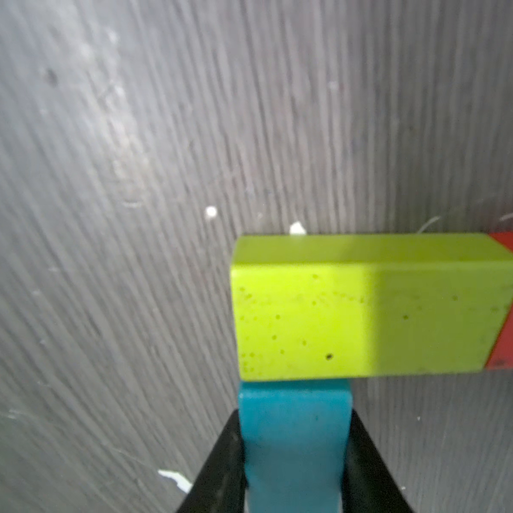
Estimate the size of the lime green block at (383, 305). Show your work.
Real size ~ 5.8 cm
Edges: (233, 308), (511, 304)
Apparent size = sqrt((511 - 233)**2 + (308 - 304)**2) = 278 px
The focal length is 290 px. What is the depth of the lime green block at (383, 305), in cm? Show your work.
Distance from the camera = focal length * real size / apparent size = 290 * 5.8 / 278 = 6.1 cm
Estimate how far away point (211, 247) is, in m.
0.068
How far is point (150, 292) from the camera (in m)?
0.073
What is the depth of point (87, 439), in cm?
9.7
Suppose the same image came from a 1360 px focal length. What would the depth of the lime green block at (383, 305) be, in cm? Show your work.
Distance from the camera = focal length * real size / apparent size = 1360 * 5.8 / 278 = 28.4 cm
